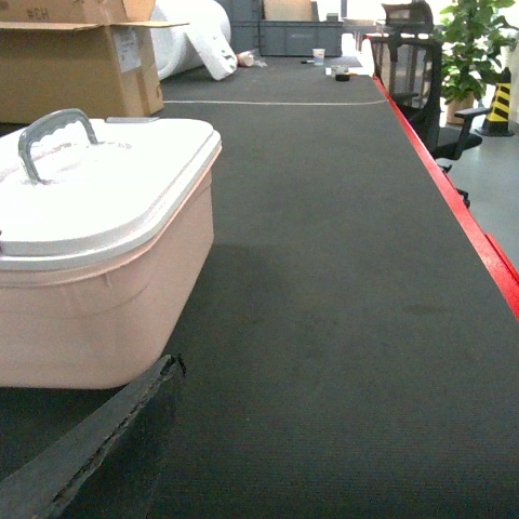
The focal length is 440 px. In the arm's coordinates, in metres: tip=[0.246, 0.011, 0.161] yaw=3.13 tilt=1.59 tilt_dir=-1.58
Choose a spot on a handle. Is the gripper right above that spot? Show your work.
Handle: at (60, 119)
Spot straight below the gripper: below the image
Gap right in the image ≈ -0.247 m
Gap up in the image ≈ 0.326 m
Image right, in the arm's axes = (cos(yaw), sin(yaw)) = (cos(3.13), sin(3.13)) = (-1.000, 0.012)
Image up, in the arm's axes = (-sin(yaw), cos(yaw)) = (-0.012, -1.000)
Move = gap right * image right + gap up * image up = -0.247 * (-1.000, 0.012) + 0.326 * (-0.012, -1.000) = (0.243, -0.329) m
Target = tip + move = (0.246, 0.011) + (0.243, -0.329) = (0.489, -0.318) m
Length of the move = sqrt(0.243^2 + (-0.329)^2) = 0.409 m
Lined up (within 0.02 m)? 0.409 >= 0.02, so no
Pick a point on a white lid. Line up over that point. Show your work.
White lid: at (109, 194)
Spot straight below the gripper: below the image
Gap right in the image ≈ -0.170 m
Gap up in the image ≈ 0.235 m
Image right, in the arm's axes = (cos(yaw), sin(yaw)) = (cos(3.13), sin(3.13)) = (-1.000, 0.012)
Image up, in the arm's axes = (-sin(yaw), cos(yaw)) = (-0.012, -1.000)
Move = gap right * image right + gap up * image up = -0.170 * (-1.000, 0.012) + 0.235 * (-0.012, -1.000) = (0.167, -0.237) m
Target = tip + move = (0.246, 0.011) + (0.167, -0.237) = (0.413, -0.226) m
Length of the move = sqrt(0.167^2 + (-0.237)^2) = 0.290 m
Lined up before the move (within 0.02 m)? 0.290 >= 0.02, so no
